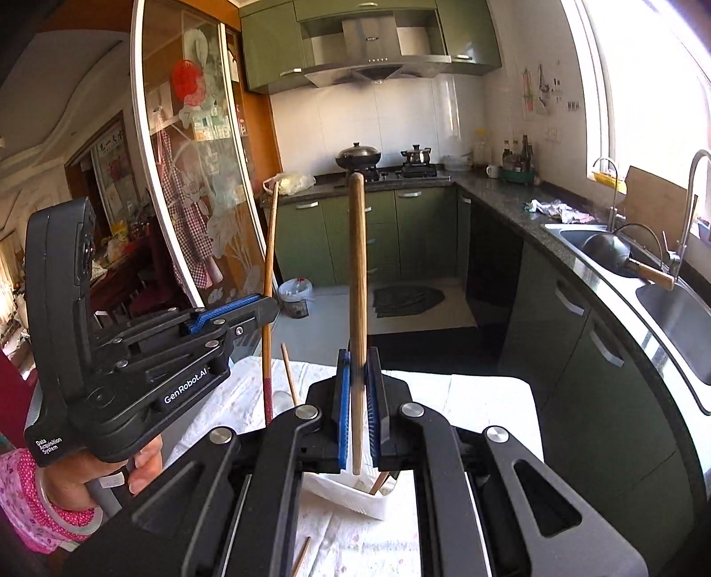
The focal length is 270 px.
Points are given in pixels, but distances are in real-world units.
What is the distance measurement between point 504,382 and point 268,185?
5.895 feet

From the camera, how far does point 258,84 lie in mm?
1393

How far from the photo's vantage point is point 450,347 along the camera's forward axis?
1454 millimetres

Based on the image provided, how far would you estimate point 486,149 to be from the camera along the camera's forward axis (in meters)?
1.771

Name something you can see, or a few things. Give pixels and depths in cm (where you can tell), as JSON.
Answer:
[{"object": "floral cloth", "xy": [480, 399], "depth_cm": 39.4}, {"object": "white tray", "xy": [350, 496]}, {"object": "loose chopstick", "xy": [289, 375]}]

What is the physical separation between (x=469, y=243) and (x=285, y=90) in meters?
1.798

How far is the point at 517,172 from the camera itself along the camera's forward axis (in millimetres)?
1331

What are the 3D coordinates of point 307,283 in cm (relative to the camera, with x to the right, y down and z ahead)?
(-32.3, -6.7, 193.1)

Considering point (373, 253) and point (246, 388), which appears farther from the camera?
point (373, 253)

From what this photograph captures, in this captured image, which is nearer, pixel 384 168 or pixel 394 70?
pixel 394 70

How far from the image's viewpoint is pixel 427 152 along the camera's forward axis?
1683 millimetres

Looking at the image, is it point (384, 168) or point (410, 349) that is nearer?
point (410, 349)

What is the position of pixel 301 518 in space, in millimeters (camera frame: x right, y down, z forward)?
(-69, 300, 267)

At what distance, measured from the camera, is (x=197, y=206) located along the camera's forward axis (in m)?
1.093

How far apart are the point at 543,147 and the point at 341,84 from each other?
1526mm

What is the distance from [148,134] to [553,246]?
4.708 feet

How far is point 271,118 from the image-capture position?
72.42 inches

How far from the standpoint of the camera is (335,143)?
1944mm
